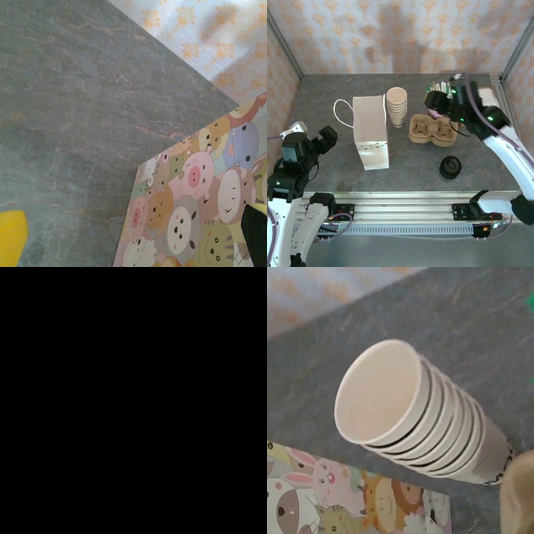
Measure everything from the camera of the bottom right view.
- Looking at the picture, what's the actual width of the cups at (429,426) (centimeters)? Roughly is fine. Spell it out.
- Nine centimetres.
